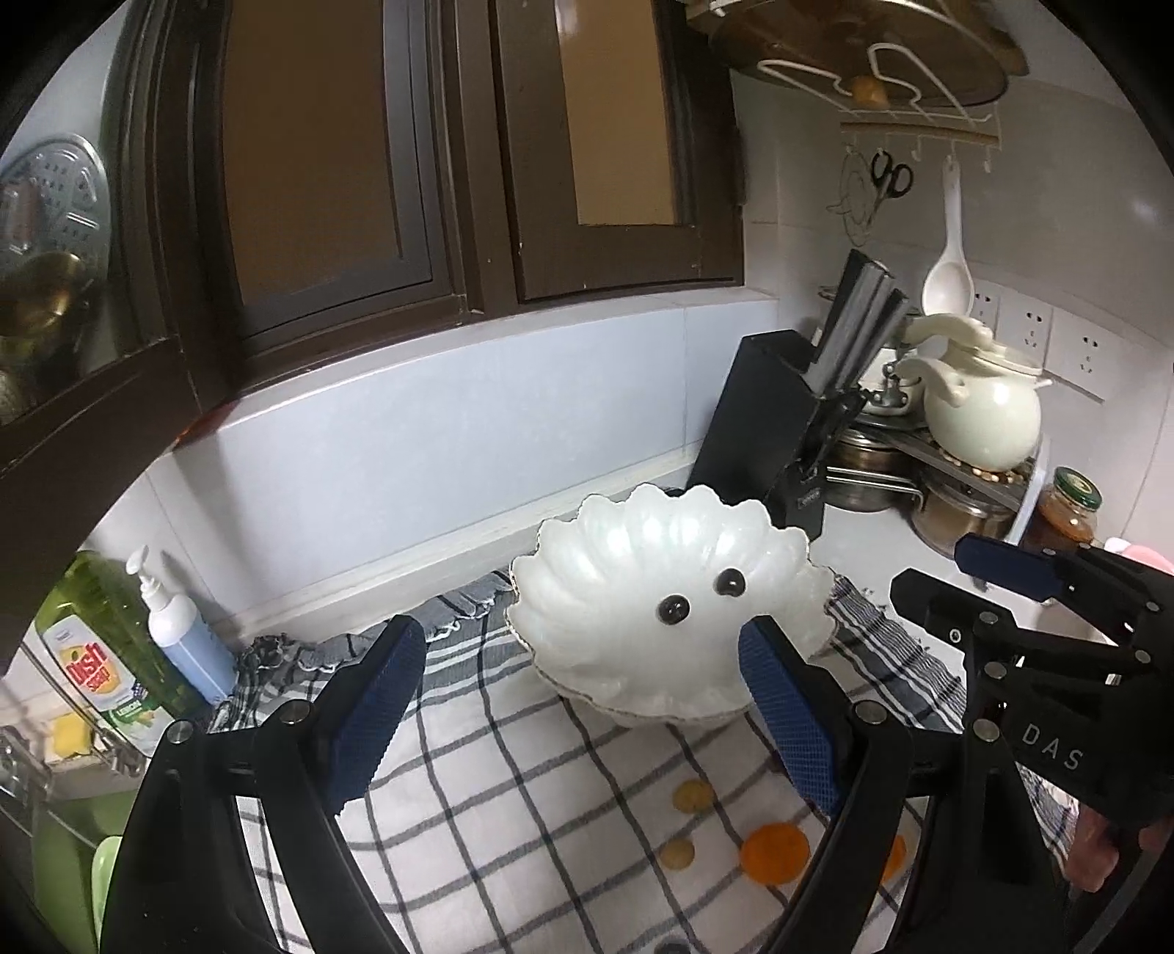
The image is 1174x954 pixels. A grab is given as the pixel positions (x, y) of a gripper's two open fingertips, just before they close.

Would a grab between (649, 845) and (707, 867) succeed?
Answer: Yes

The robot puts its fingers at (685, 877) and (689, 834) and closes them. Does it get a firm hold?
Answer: Yes

